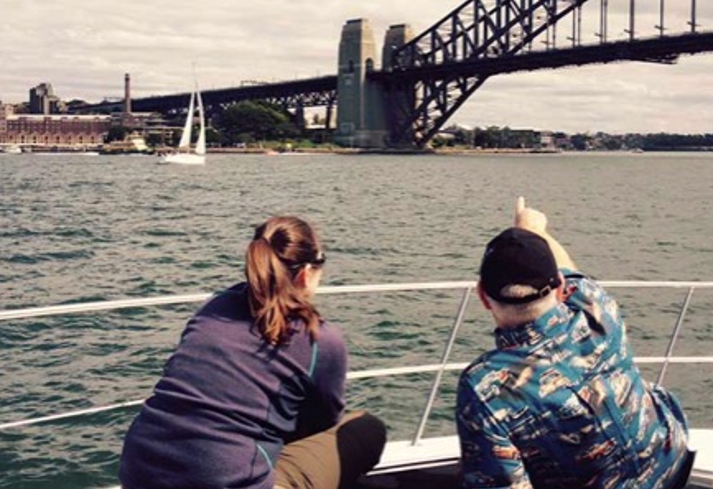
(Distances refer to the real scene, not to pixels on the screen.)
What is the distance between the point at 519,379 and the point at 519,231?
36 centimetres

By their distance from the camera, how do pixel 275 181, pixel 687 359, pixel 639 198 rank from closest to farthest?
pixel 687 359 → pixel 639 198 → pixel 275 181

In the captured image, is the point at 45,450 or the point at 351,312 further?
the point at 351,312

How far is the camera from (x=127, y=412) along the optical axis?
27.9ft

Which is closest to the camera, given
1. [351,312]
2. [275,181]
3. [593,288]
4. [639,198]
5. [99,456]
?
[593,288]

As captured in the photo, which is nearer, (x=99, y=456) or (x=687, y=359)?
(x=687, y=359)

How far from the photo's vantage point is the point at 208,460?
90.4 inches

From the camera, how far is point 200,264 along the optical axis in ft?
62.9

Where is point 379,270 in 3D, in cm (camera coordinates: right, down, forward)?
(47, 53, 1849)

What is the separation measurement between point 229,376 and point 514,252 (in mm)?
787

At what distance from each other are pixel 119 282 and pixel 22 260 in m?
4.02

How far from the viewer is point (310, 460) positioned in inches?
101

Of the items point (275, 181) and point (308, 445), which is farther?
point (275, 181)

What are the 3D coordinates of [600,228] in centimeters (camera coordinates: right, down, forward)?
(758, -51, 2804)

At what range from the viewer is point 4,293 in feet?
52.0

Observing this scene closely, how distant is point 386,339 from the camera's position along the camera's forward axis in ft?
39.1

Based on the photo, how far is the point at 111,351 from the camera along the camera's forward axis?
35.6 ft

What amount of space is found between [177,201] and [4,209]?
22.5 ft

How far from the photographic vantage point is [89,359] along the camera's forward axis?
10482mm

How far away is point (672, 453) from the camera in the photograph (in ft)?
8.18

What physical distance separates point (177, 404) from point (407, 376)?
774cm

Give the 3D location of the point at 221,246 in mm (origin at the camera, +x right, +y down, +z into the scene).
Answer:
(-3309, 36, 22330)

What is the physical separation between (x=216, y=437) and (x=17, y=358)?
903 cm
